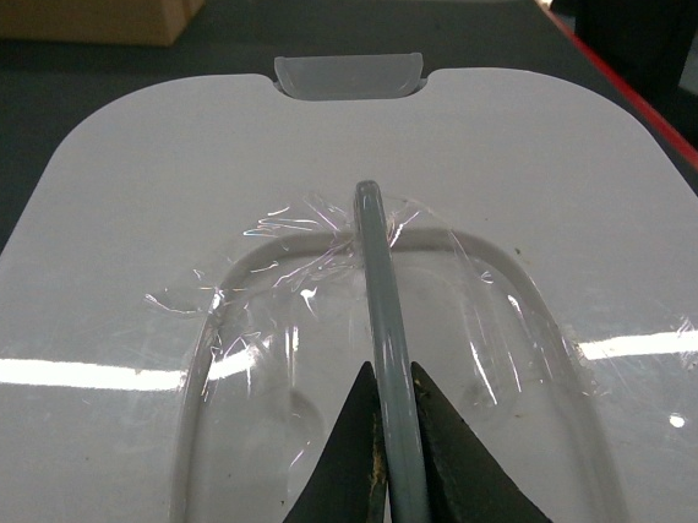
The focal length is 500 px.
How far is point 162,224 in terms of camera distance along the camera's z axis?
154 mm

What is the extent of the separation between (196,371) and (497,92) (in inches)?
6.32

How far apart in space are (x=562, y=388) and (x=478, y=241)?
0.050 metres

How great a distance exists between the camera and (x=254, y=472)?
112mm

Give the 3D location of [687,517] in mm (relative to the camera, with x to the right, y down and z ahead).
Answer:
(72, 55, 103)

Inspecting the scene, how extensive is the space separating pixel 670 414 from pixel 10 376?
16.3 centimetres

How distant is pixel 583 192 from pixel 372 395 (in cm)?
12.2

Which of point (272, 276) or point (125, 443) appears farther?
point (272, 276)

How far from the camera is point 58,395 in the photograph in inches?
4.69

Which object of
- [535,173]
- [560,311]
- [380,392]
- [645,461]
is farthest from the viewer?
[535,173]

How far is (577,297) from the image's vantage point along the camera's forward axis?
0.456 feet

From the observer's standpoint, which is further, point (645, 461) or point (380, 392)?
point (645, 461)

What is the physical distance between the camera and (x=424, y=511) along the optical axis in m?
0.069

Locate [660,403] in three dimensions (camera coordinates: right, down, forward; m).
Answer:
(0.076, 0.035, 0.119)

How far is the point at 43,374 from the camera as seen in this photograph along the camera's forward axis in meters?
0.123

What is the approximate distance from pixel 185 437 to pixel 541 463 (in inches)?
3.29

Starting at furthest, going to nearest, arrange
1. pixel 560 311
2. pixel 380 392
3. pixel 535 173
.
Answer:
pixel 535 173
pixel 560 311
pixel 380 392

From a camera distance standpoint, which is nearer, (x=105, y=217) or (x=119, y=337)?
(x=119, y=337)

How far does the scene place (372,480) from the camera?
0.219 ft

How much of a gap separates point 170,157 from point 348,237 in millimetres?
73

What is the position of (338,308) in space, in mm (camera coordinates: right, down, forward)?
(-3, 13, 138)

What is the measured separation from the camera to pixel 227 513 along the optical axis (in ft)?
0.353

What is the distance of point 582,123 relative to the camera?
192 millimetres
